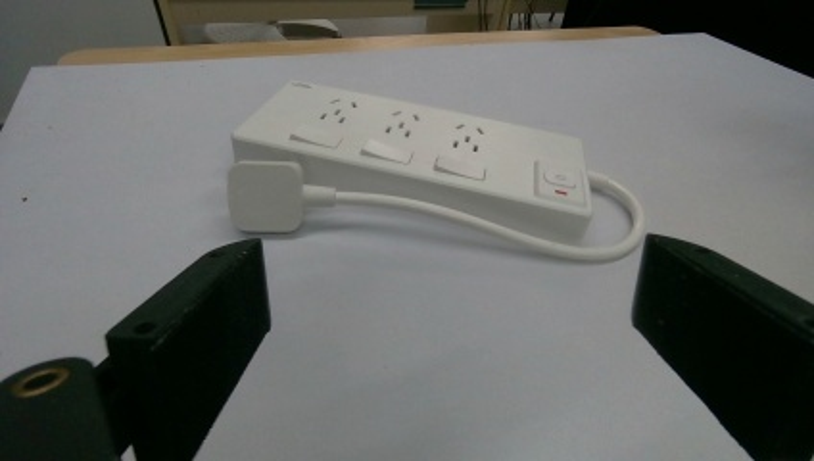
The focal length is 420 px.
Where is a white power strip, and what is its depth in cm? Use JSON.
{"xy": [498, 169], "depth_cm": 24.5}
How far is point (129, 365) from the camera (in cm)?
6.1
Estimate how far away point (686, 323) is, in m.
0.077
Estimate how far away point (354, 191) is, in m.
0.246
